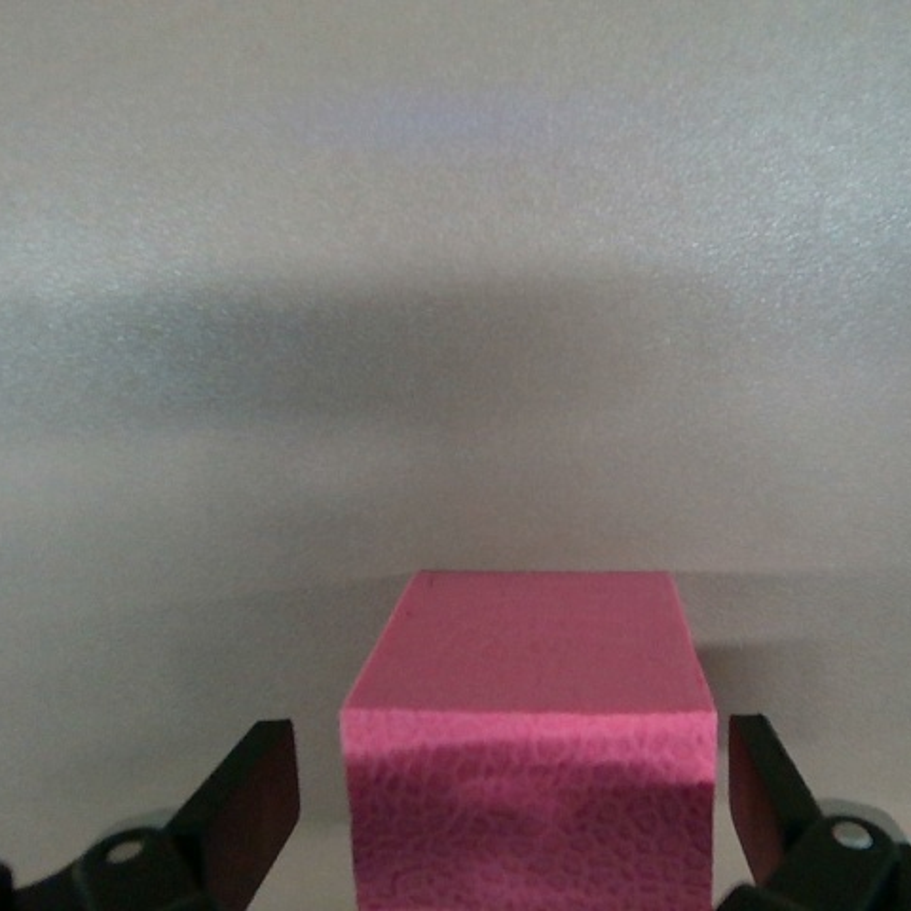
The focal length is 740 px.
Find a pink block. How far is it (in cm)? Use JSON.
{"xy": [530, 722], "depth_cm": 11.2}
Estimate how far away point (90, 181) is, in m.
0.149
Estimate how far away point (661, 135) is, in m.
0.145
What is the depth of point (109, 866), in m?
0.099
